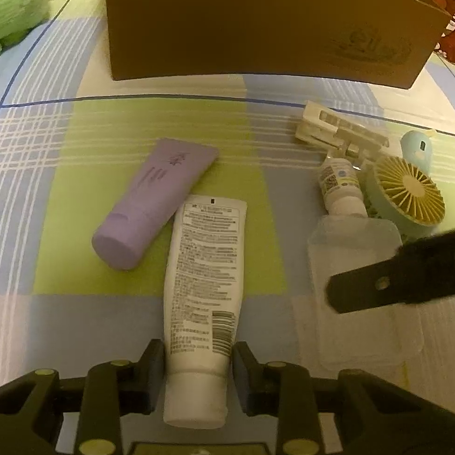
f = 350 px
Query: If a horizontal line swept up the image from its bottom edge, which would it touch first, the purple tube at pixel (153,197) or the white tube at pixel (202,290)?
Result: the white tube
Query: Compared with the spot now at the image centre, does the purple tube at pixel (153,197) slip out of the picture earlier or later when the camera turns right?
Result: earlier
